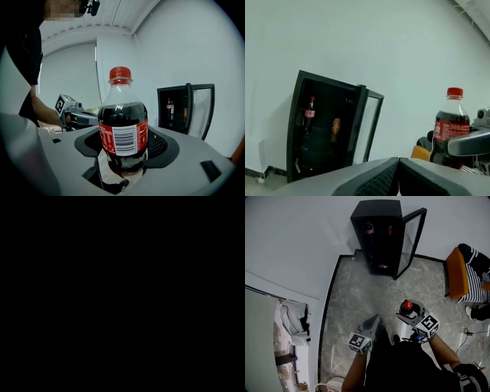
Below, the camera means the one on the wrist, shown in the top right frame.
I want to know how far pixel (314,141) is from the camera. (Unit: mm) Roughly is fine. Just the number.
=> 897
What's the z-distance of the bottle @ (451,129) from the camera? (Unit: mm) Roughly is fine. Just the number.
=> 156
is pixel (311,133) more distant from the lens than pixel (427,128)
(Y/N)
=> N
